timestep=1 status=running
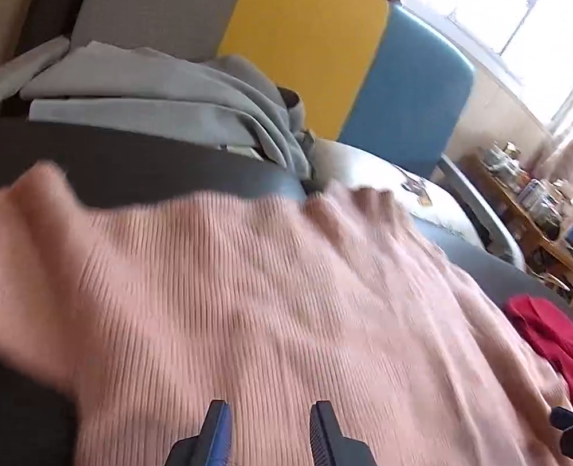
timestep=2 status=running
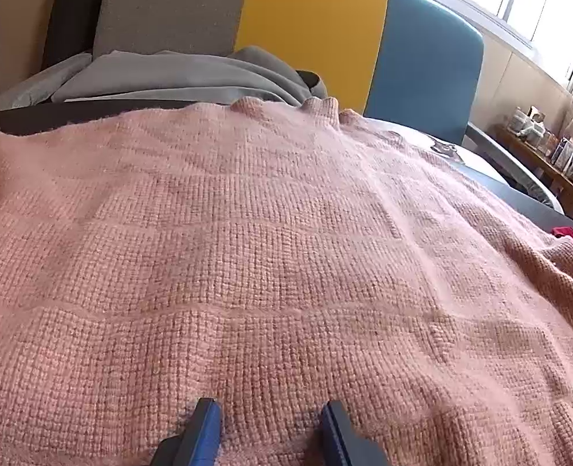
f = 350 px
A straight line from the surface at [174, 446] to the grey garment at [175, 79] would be 684mm long.
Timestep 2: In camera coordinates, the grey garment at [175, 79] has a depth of 627mm.
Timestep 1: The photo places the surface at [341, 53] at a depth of 842mm.
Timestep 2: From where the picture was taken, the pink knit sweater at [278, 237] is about 192mm away.
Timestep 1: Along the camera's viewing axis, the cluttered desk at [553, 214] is 1111mm out.
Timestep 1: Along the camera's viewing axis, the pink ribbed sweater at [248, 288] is 233mm out.
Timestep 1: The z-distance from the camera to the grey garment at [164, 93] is 583mm.
